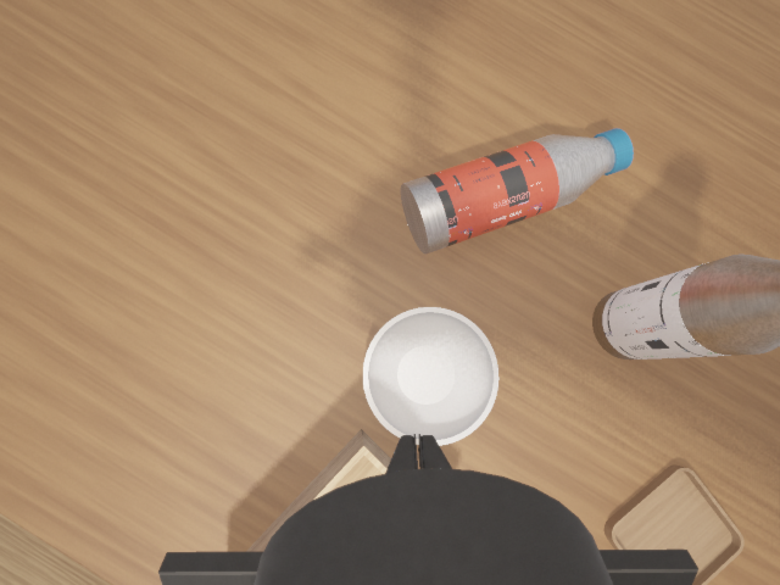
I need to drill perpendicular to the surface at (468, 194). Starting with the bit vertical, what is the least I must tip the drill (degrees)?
5
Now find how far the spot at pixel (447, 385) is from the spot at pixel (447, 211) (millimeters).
119
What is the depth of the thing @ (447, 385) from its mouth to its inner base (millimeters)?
23
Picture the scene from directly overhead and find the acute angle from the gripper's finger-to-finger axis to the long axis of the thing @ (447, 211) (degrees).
20
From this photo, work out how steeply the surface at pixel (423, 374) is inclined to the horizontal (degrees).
0
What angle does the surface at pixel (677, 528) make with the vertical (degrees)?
90
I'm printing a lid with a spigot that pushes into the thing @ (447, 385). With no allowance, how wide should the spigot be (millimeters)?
82
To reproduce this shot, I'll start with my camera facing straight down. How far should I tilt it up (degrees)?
10
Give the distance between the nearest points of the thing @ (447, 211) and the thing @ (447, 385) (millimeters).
36
